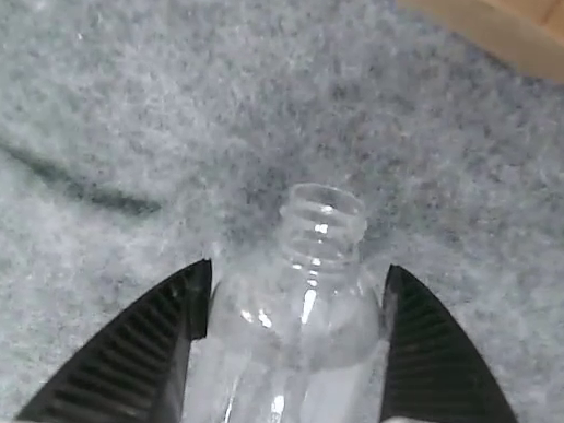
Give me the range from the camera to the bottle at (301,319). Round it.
13 cm
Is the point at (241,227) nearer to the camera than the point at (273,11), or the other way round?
the point at (273,11)
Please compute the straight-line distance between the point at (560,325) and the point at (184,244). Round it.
11 cm
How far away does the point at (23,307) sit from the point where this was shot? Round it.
15 cm
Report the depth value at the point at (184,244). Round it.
14 cm
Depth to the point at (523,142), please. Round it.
13 cm
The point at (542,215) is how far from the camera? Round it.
14 cm
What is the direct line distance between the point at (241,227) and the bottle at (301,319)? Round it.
3 cm
